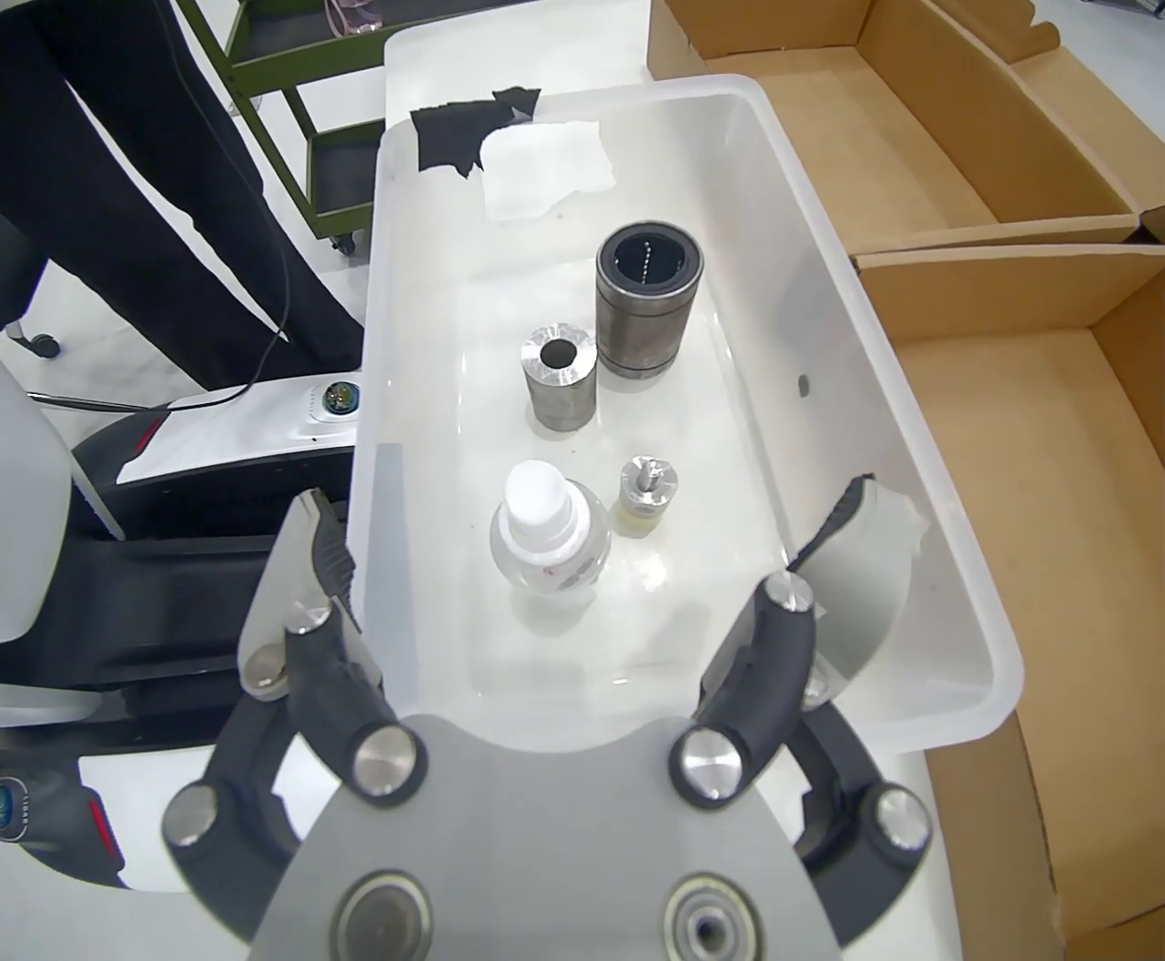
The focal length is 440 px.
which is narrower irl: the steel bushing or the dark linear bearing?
steel bushing

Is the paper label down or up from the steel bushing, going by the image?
up

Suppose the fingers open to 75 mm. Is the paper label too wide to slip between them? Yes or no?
no

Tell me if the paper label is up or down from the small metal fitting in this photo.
up

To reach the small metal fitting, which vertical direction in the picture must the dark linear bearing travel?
down

